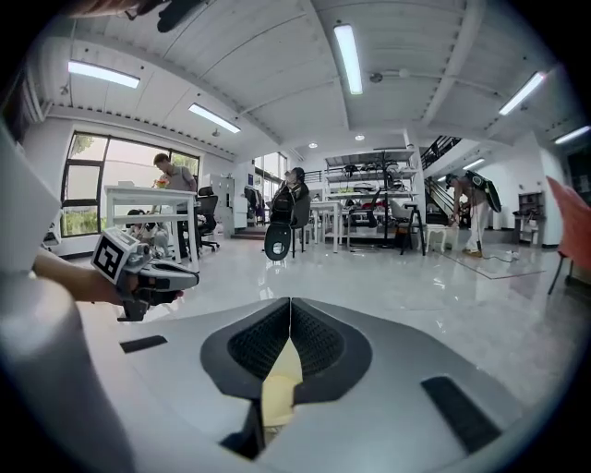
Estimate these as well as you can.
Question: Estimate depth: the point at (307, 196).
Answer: It's about 1.730m away.

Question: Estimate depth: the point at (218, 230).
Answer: It's about 3.470m away.

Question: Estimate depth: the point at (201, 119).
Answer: It's about 2.330m away.

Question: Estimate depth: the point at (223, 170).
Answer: It's about 4.189m away.

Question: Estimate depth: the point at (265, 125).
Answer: It's about 2.907m away.

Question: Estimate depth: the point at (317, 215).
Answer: It's about 2.636m away.

